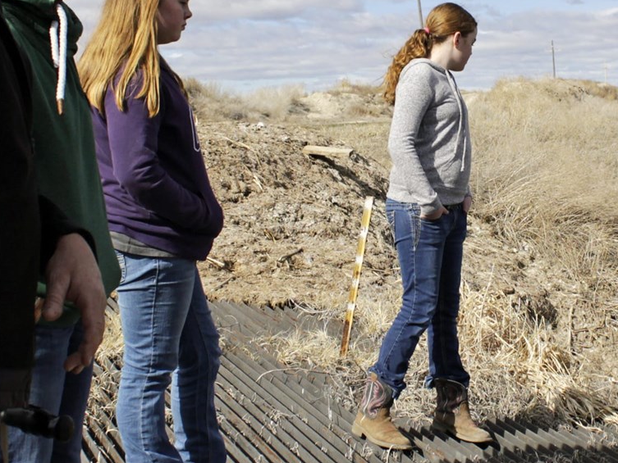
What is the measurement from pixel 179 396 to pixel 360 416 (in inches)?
56.2

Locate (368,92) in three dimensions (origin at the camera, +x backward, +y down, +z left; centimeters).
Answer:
(-3285, -401, -171)

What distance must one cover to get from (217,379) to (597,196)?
8156 millimetres

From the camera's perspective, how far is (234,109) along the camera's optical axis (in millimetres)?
22952

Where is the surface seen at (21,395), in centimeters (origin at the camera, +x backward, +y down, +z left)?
(-200, 27, 47)

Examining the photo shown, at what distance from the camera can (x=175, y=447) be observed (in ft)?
13.9

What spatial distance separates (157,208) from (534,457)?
8.71 ft

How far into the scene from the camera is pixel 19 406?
6.53ft

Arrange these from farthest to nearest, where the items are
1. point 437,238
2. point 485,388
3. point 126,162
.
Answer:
point 485,388, point 437,238, point 126,162

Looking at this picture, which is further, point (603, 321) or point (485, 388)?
point (603, 321)

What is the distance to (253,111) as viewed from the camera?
76.1ft

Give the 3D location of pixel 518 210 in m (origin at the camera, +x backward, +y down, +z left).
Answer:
(-12.74, -0.24, -2.36)

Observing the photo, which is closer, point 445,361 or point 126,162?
point 126,162

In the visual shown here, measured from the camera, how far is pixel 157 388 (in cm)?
371

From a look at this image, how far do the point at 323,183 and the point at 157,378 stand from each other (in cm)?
844

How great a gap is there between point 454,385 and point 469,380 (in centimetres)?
37

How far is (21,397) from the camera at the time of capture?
78.8 inches

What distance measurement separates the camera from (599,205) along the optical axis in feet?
43.5

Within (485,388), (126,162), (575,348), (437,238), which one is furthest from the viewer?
(575,348)

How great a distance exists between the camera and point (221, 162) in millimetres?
11795

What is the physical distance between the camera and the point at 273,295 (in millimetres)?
8546

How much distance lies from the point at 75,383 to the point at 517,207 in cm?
1045
